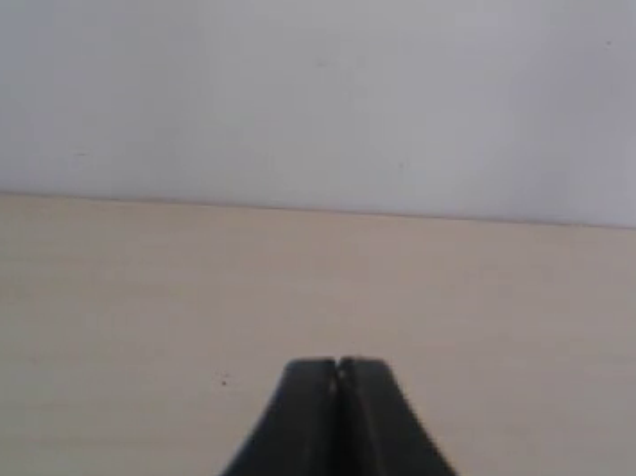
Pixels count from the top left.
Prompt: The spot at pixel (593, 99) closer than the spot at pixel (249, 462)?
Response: no

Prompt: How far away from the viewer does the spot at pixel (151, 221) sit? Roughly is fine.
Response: That's 66 cm.

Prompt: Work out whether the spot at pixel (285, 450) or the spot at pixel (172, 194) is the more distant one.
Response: That's the spot at pixel (172, 194).

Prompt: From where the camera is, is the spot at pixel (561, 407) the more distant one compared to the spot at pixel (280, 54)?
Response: no

